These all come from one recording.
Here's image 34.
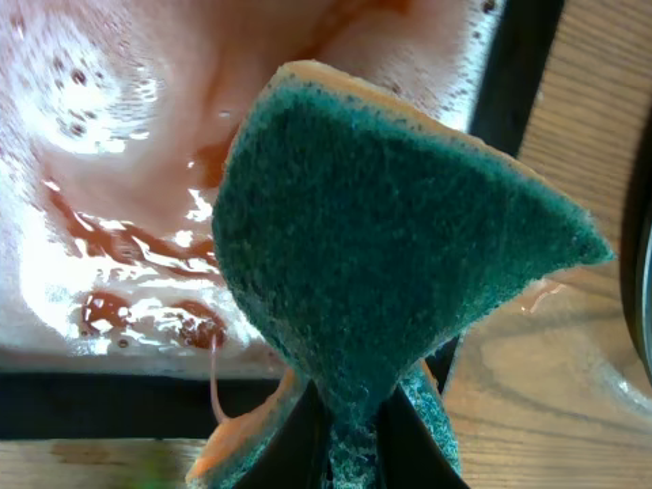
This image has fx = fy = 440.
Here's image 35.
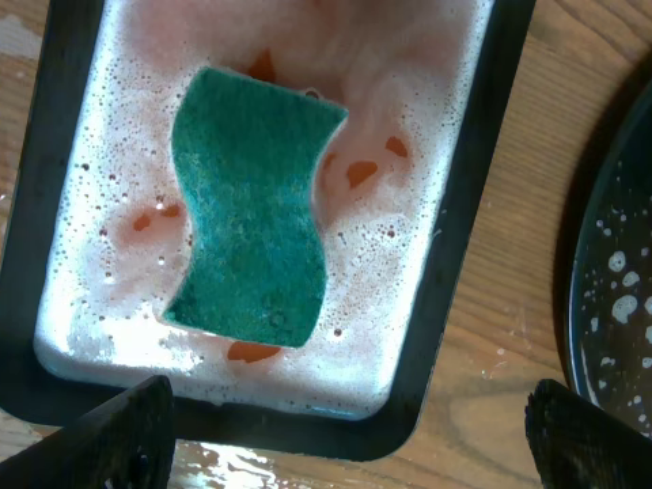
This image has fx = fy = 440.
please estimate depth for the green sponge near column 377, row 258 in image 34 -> 75 mm.
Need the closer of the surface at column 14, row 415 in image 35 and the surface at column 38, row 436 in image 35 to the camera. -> The surface at column 14, row 415 in image 35.
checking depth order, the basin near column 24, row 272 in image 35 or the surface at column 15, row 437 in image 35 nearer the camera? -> The basin near column 24, row 272 in image 35.
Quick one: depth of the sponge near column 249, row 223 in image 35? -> 196 mm.
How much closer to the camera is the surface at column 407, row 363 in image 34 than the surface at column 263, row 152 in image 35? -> 114 mm.
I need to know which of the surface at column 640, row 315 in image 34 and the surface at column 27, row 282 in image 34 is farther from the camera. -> The surface at column 640, row 315 in image 34.
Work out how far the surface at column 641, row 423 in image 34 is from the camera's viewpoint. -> 267 mm.
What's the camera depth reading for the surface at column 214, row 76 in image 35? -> 189 mm.
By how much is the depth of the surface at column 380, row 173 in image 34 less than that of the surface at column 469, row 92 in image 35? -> 157 mm.
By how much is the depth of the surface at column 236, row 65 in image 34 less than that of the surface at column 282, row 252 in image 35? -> 50 mm.
